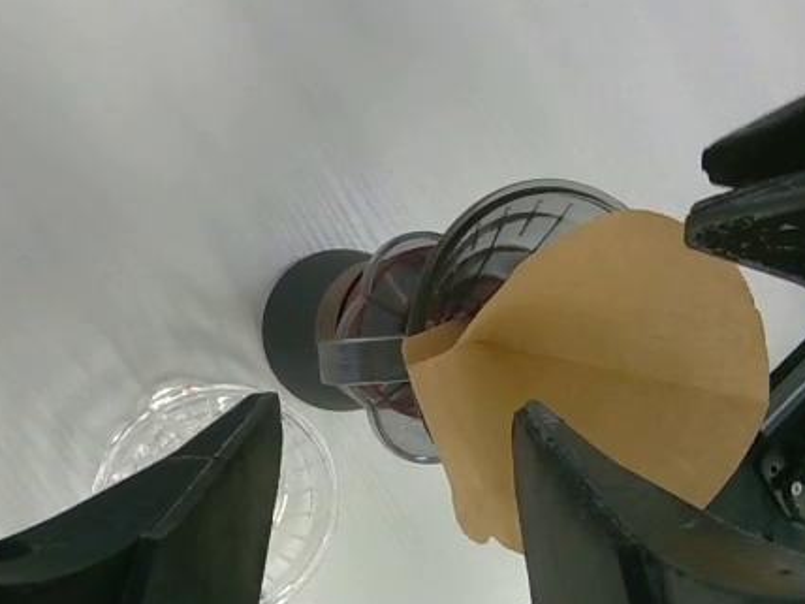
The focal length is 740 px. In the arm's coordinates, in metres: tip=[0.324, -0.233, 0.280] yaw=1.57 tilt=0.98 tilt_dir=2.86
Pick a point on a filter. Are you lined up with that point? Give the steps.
Filter: at (621, 362)
Where the gripper would land if lowered straight down: (210, 384)
Gap right in the picture ≈ 0.094 m
Gap up in the picture ≈ 0.011 m
Picture right, in the arm's axes = (cos(yaw), sin(yaw)) = (cos(1.57), sin(1.57)) = (0.001, 1.000)
Picture up, in the arm's axes = (-sin(yaw), cos(yaw)) = (-1.000, 0.001)
Move = gap right × picture right + gap up × picture up = 0.094 × (0.001, 1.000) + 0.011 × (-1.000, 0.001) = (-0.011, 0.094) m
New position = tip + move = (0.324, -0.233) + (-0.011, 0.094) = (0.313, -0.139) m
Distance to move = √((-0.011)² + 0.094²) = 0.095 m
Lined up (within 0.02 m)? 0.095 ≥ 0.02, so no
